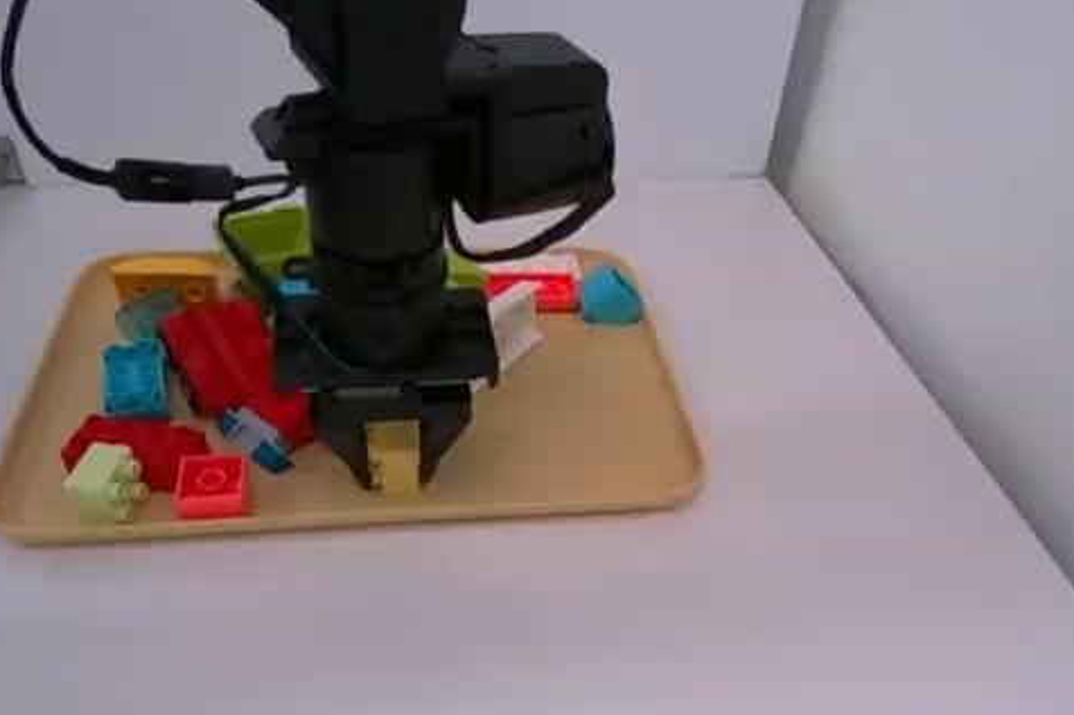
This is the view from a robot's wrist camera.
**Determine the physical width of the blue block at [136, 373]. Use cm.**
About 3.4cm across.

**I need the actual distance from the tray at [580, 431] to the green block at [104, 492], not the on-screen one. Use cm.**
It comes to 25.6cm.

